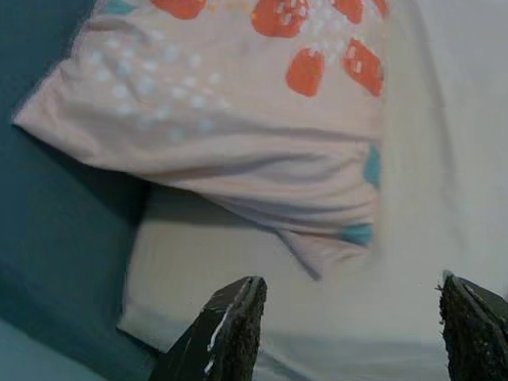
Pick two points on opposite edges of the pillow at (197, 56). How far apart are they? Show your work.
Physical size ~ 31.6 cm
Endpoints: (96, 7), (379, 144)
Size in pixels = sqrt((379 - 96)**2 + (144 - 7)**2) = 314 px
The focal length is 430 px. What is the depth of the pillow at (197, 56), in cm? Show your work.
Depth = focal length * physical size / size in pixels = 430 * 31.6 / 314 = 43.3 cm
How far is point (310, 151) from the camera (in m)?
0.418
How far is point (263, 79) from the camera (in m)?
0.416
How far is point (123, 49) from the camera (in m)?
0.381
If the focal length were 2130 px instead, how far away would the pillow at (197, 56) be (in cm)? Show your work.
Depth = focal length * physical size / size in pixels = 2130 * 31.6 / 314 = 214.4 cm
